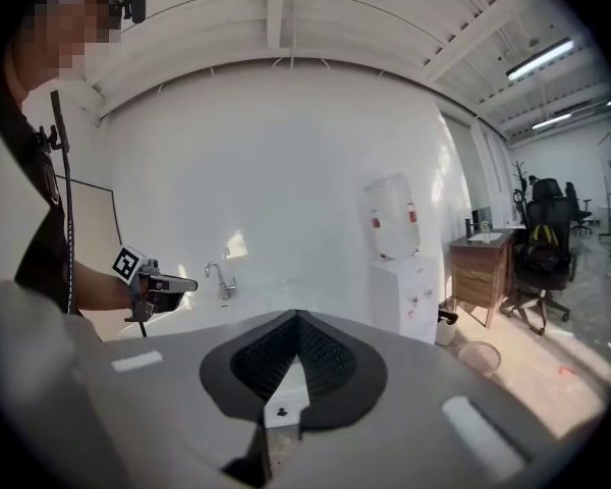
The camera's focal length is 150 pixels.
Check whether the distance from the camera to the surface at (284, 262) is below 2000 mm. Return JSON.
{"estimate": true}

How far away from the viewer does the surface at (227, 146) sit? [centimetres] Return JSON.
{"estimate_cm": 93.2}

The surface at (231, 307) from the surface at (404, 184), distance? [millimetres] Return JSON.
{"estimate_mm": 1223}

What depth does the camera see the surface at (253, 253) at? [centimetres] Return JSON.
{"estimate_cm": 100.3}

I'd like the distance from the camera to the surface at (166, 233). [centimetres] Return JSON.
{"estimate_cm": 88.0}

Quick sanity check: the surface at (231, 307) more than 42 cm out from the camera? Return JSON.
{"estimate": true}

